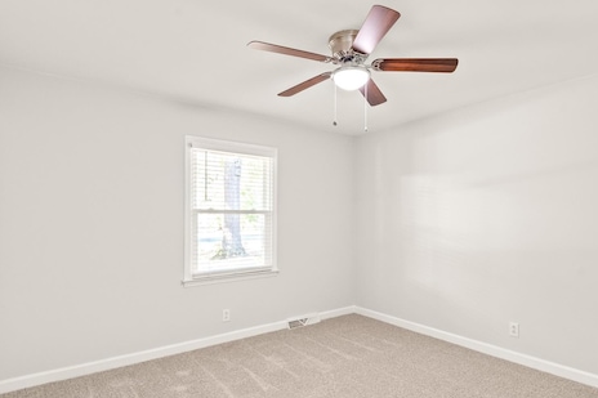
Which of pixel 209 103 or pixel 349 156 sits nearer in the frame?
pixel 209 103

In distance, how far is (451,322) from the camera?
3.83m

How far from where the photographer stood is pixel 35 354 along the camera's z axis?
3.12 meters

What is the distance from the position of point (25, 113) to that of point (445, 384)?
384 cm

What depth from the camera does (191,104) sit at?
155 inches

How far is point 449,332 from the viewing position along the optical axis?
3852mm

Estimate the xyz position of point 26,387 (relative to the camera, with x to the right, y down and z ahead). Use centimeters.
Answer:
(-204, 143, 305)

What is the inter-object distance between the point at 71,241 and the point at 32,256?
0.27 meters

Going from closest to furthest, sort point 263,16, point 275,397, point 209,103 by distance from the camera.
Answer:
point 263,16, point 275,397, point 209,103

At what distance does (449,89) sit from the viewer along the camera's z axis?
3290 millimetres

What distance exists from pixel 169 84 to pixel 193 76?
0.32 m

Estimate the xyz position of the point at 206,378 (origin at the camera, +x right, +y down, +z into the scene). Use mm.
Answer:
(-736, 1458, 3135)

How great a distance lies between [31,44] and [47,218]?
127 cm

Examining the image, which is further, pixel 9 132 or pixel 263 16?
pixel 9 132

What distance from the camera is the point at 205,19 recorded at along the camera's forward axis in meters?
2.34

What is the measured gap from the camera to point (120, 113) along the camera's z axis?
11.7 feet

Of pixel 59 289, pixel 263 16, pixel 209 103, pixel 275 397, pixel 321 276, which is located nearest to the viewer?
pixel 263 16

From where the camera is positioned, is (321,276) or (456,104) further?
(321,276)

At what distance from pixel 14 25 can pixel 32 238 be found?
1.53 meters

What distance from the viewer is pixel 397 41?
246 cm

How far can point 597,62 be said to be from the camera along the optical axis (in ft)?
8.65

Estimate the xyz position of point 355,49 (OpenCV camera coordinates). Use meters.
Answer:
(0.31, -0.80, 2.10)

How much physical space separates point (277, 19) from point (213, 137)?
6.38ft
